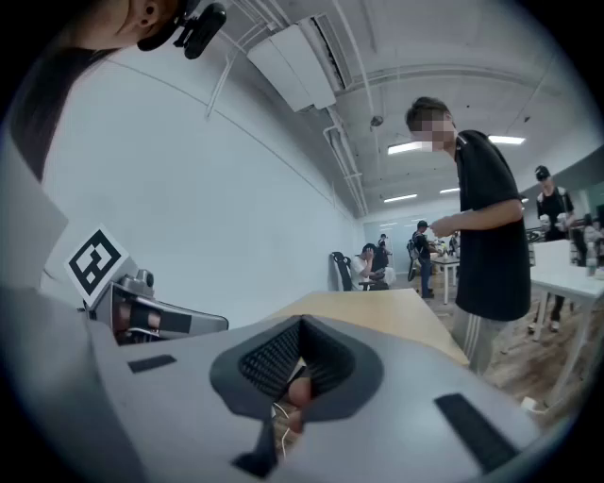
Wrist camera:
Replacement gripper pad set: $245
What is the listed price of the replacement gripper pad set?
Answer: The replacement gripper pad set costs $245.
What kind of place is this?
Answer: An indoor office or lab-like room
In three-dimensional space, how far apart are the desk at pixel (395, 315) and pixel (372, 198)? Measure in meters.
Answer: Looks like 5.73 metres.
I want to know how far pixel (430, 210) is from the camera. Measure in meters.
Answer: I'd say 4.06 metres.
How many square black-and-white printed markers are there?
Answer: There is one square black-and-white marker.
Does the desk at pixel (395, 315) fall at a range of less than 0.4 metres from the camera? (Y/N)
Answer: N
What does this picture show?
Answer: A fisheye view past a grey gripper with dark textured jaws shows a person in a black T-shirt standing by a wooden-topped table, with other people further back in the room.
